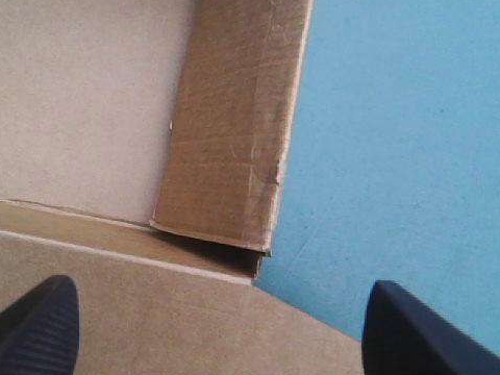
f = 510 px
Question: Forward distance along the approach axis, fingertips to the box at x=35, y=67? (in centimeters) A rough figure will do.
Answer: 22 centimeters.

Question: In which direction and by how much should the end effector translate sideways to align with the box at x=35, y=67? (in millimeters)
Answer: 114 millimeters to the left.

